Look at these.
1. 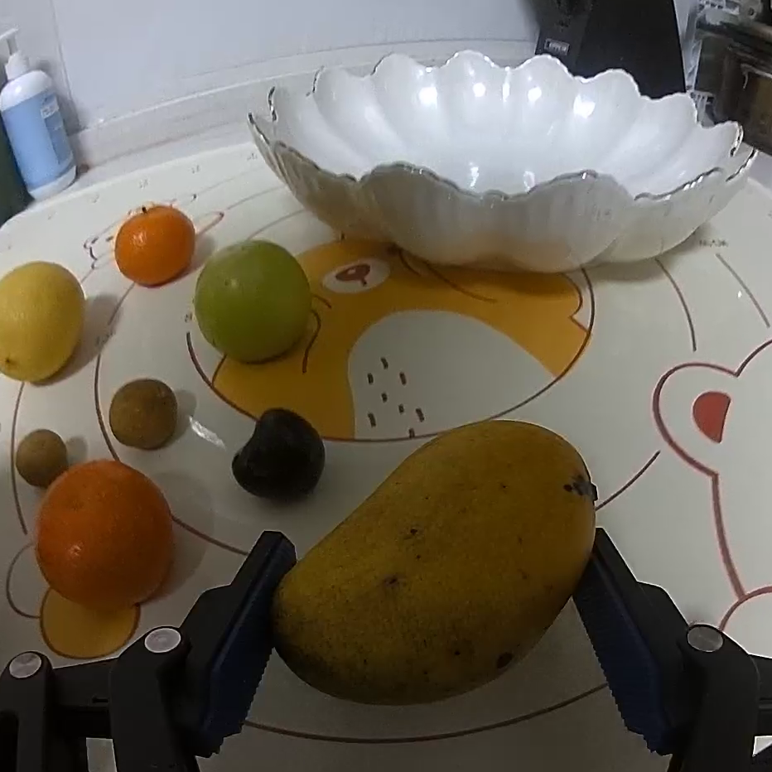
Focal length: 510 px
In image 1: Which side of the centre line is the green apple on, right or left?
left
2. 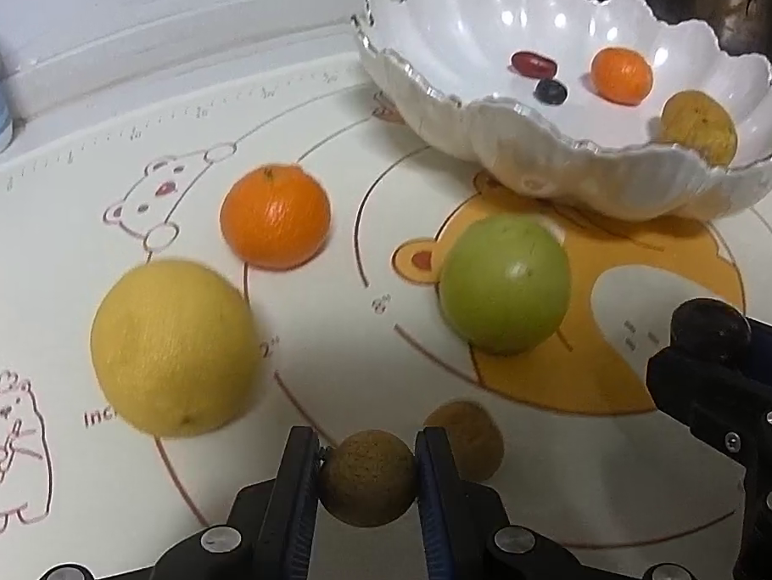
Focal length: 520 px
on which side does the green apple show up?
right
